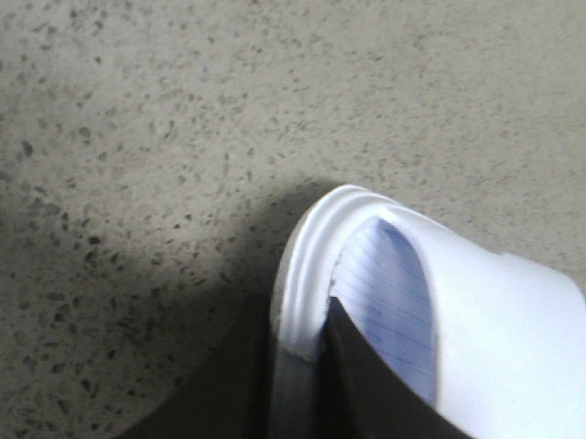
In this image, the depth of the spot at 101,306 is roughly one hundred twelve millimetres.
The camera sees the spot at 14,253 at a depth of one hundred one millimetres.
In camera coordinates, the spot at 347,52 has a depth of one hundred eighty millimetres.
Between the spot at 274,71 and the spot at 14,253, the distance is ninety-five millimetres.
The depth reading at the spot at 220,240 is one hundred thirty-six millimetres.
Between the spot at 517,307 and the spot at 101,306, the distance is one hundred twenty-one millimetres.
